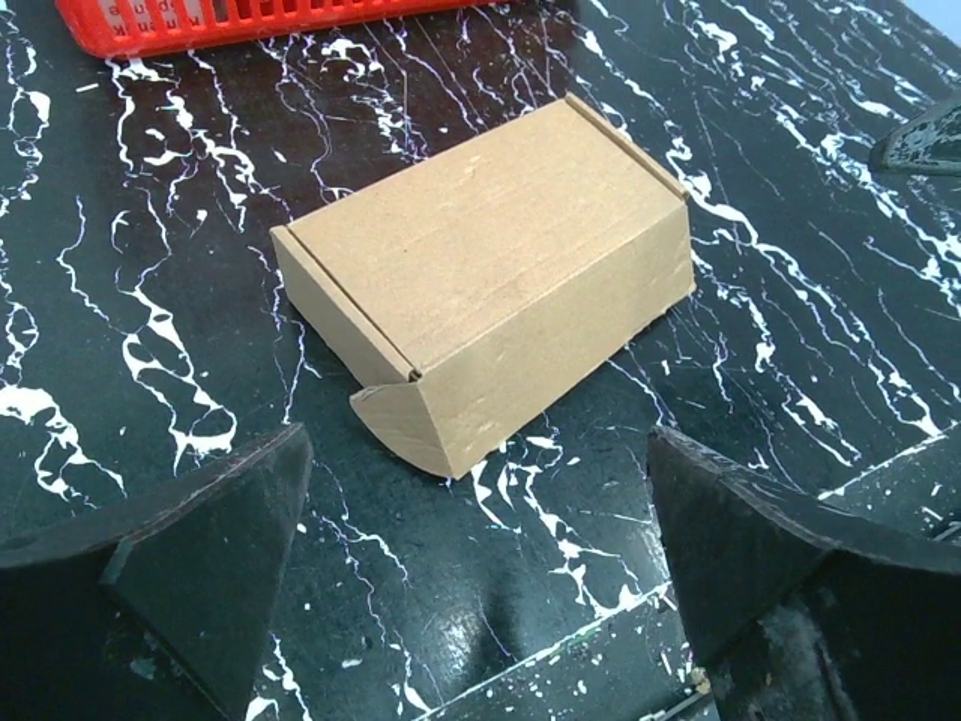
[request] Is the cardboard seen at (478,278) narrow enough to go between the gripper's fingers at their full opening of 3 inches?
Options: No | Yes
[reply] No
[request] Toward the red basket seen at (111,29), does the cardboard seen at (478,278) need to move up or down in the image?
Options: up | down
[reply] up
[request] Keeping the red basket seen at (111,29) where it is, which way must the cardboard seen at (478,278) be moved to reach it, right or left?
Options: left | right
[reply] left
